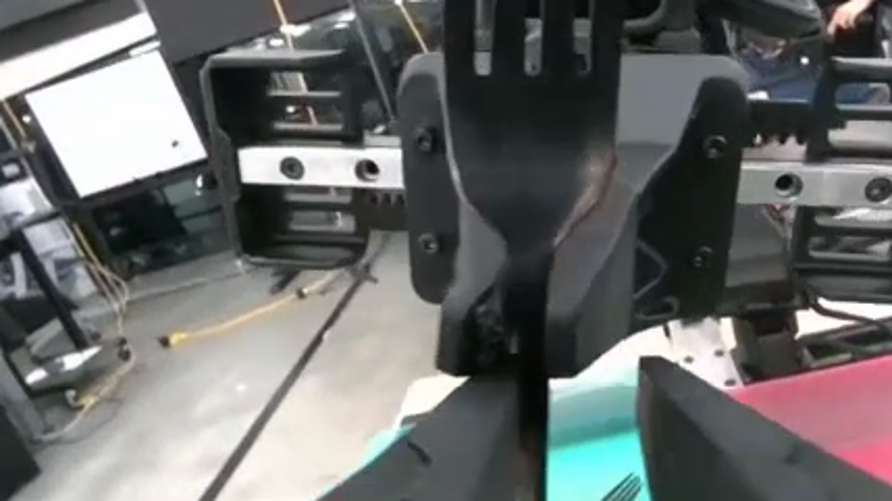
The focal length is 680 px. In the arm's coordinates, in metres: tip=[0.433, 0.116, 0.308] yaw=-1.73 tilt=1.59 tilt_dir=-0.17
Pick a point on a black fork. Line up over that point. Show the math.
Black fork: pixel (529, 136)
Spot straight below the gripper: (576, 385)
Error right in the image ≈ 0.003 m
Error up in the image ≈ 0.011 m
Image right, in the arm's axes = (cos(yaw), sin(yaw)) = (cos(-1.73), sin(-1.73)) = (-0.159, -0.987)
Image up, in the arm's axes = (-sin(yaw), cos(yaw)) = (0.987, -0.159)
Move = error right × image right + error up × image up = 0.003 × (-0.159, -0.987) + 0.011 × (0.987, -0.159) = (0.010, -0.005) m
New position = tip + move = (0.433, 0.116) + (0.010, -0.005) = (0.443, 0.111) m
Length of the move = √(0.010² + (-0.005)²) = 0.011 m
Already lined up (within 0.02 m)? 0.011 < 0.02, so yes
